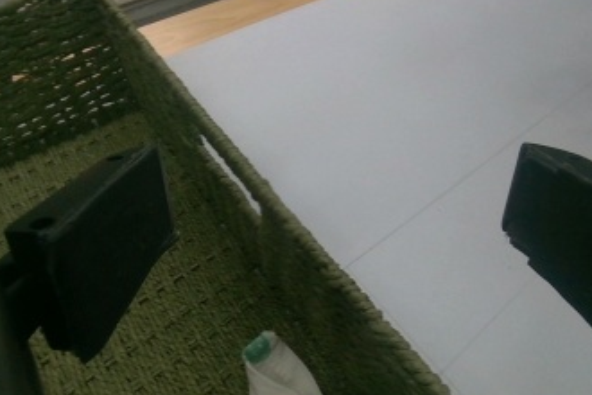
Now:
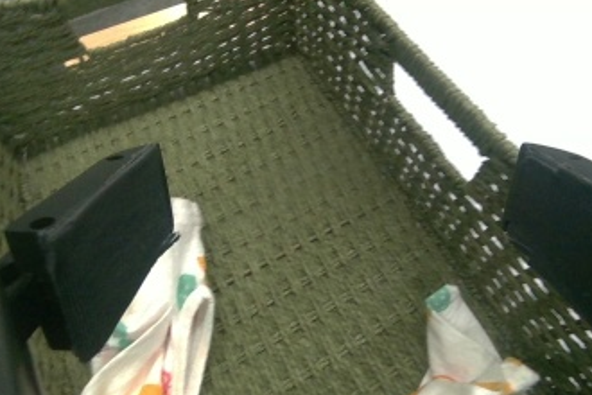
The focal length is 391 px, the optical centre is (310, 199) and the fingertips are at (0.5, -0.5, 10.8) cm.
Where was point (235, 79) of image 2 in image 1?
[72, 139]
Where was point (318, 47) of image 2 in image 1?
[149, 104]
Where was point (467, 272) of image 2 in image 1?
[298, 314]
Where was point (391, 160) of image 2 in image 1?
[222, 208]
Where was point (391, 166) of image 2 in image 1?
[224, 213]
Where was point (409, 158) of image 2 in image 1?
[229, 206]
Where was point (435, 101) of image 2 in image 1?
[220, 155]
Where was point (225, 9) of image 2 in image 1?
[44, 71]
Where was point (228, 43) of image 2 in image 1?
[58, 104]
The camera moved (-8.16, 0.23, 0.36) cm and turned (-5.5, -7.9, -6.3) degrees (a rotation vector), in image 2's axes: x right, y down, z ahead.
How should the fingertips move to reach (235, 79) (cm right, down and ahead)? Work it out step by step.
Match in image 1: (72, 139)
Lens distortion: small
With the camera's turn undone = (72, 139) rotated by (5.5, 7.9, 6.3) degrees = (146, 84)
Disparity in x = 146 - 235 = -89 px
Pixels from centre = 146 - 310 = -164 px
Depth = (focal length * move right - pixels from centre * move ahead) / disparity = (391 * (-8.16) - (-164) * 0.36) / (-89) = (-3190.56 - (-59.04)) / (-89) = -3131.52 / (-89) = 35.2 cm
Right of the camera = (x - centre x) * depth / focal length = (235 - 310) * 35.2 / 391 = -6.8 cm
Down from the camera = (y - centre y) * depth / focal length = (79 - 199) * 35.2 / 391 = -10.8 cm
From the fingertips = (right, down, depth) - fingertips = (-6.8, -10.8, 35.2) - (0.5, -0.5, 10.8) = (-7.3, -10.3, 24.4) cm
Is that point where the fingertips would close? no
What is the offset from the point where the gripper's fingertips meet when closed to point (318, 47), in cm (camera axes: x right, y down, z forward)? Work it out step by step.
Match in image 1: (149, 104)
Lens distortion: small
With the camera's turn undone = (149, 104) rotated by (5.5, 7.9, 6.3) degrees = (218, 54)
Disparity in x = 218 - 318 = -100 px
Pixels from centre = 218 - 310 = -92 px
Depth = (focal length * move right - pixels from centre * move ahead) / disparity = (391 * (-8.16) - (-92) * 0.36) / (-100) = (-3190.56 - (-33.12)) / (-100) = -3157.44 / (-100) = 31.6 cm
Right of the camera = (x - centre x) * depth / focal length = (318 - 310) * 31.6 / 391 = 0.6 cm
Down from the camera = (y - centre y) * depth / focal length = (47 - 199) * 31.6 / 391 = -12.3 cm
From the fingertips = (right, down, depth) - fingertips = (0.6, -12.3, 31.6) - (0.5, -0.5, 10.8) = (0.1, -11.8, 20.8) cm
Is that point where the fingertips would close? no
